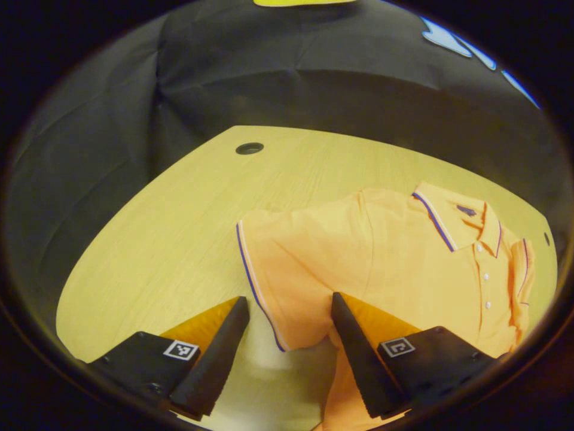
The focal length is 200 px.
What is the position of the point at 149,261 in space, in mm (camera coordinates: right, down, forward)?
(-172, 64, 186)

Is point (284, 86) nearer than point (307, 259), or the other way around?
point (307, 259)

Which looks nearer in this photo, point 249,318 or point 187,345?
point 187,345

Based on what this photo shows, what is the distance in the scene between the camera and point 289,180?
282mm

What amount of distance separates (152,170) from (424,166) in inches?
38.05

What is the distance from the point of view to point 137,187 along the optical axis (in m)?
0.636

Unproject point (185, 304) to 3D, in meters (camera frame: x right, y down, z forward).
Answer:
(-0.100, 0.098, 0.149)

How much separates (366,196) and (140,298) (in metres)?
0.321

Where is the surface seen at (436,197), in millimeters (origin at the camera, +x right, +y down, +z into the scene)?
(216, -31, 215)

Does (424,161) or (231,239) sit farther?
(424,161)

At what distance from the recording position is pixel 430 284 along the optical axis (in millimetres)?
139

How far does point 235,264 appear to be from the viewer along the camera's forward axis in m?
0.183

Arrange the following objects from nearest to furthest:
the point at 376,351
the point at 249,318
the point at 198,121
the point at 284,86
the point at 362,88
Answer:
the point at 376,351, the point at 249,318, the point at 362,88, the point at 284,86, the point at 198,121

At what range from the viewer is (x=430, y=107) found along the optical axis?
0.827ft

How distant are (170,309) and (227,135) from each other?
45.8cm

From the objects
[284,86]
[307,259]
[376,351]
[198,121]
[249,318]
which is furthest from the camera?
[198,121]

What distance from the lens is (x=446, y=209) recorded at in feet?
0.647

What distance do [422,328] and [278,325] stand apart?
12.8 cm

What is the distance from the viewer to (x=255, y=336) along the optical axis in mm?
127

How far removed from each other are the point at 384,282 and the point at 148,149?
3.011 feet

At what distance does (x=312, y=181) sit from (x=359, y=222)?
0.345 ft

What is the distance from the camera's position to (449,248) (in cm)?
16.0

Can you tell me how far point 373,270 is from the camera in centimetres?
16.3
